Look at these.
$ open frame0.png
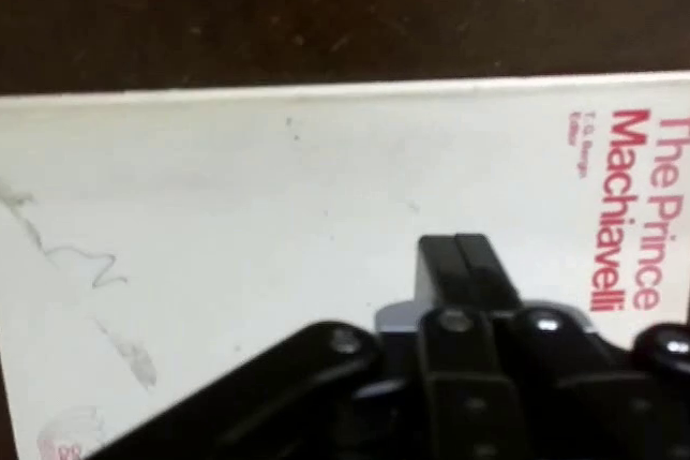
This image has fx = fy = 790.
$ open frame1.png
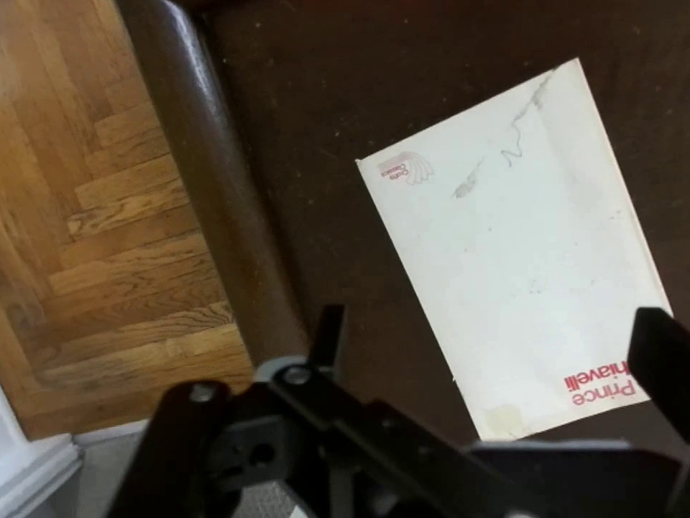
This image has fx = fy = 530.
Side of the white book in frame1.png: right.
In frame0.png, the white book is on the left.
